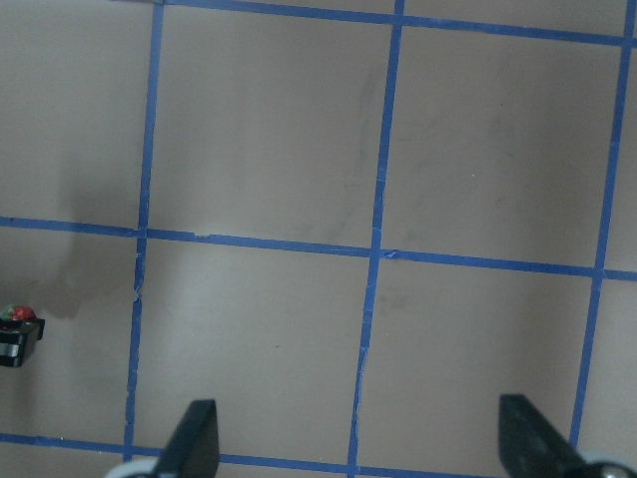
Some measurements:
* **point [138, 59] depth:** 472 millimetres
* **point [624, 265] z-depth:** 487 millimetres
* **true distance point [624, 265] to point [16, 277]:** 641 millimetres
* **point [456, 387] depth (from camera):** 496 millimetres
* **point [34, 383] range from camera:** 495 millimetres
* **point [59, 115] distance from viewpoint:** 475 millimetres
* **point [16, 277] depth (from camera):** 487 millimetres
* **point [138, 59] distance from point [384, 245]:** 316 millimetres
